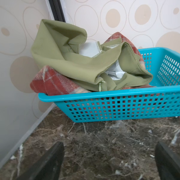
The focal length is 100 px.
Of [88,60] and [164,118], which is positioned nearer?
[164,118]

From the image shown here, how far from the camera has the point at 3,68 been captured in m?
0.296

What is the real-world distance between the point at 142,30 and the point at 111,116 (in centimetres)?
34.4

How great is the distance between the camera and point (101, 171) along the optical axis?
176mm

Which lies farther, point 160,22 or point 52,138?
point 160,22

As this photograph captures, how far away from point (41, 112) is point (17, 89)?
0.109 meters

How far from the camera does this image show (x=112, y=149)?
0.200m

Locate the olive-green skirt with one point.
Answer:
[75, 62]

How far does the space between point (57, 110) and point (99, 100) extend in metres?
0.189

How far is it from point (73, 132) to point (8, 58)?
244 millimetres

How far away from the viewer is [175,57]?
25.1cm

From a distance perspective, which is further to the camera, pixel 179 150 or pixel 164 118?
pixel 164 118

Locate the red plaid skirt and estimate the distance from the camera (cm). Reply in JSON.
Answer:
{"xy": [53, 84], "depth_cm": 19.1}

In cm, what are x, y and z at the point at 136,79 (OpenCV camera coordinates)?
(11.6, -2.6, 23.6)

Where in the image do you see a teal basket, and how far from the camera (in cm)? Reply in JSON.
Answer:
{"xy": [130, 106], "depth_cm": 20.3}

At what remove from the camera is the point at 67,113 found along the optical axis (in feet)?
0.800

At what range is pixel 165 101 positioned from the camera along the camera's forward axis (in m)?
0.178

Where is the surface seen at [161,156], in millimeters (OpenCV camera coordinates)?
(51, 45, 64)

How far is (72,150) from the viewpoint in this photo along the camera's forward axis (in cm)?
22.2

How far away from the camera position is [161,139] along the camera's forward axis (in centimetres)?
18.6
